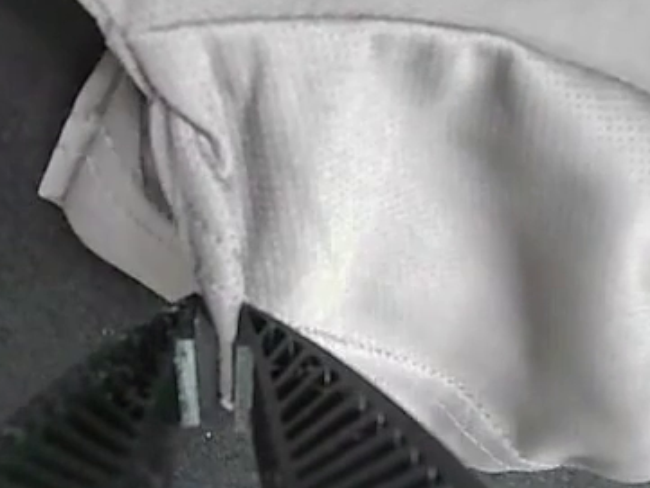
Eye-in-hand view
estimated 3D distance, point (15, 42) to point (595, 45) = 11.3cm
point (339, 377) range from camera = 11.3cm
point (15, 42) depth (from camera) = 16.0cm
